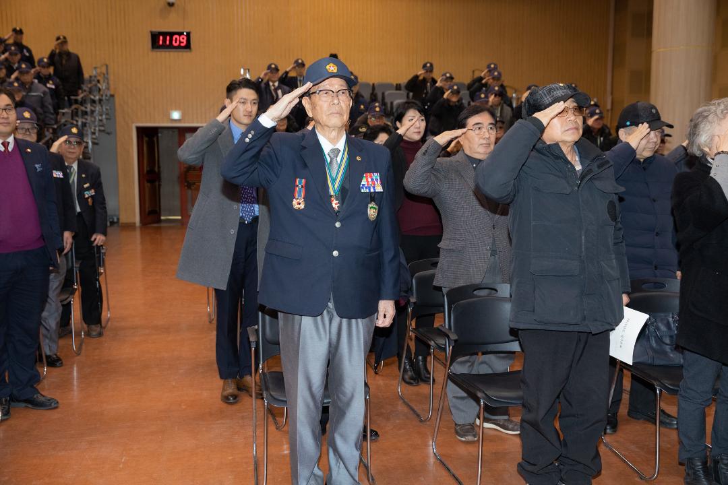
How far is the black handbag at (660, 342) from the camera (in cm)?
338.3
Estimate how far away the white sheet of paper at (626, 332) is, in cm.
286.9
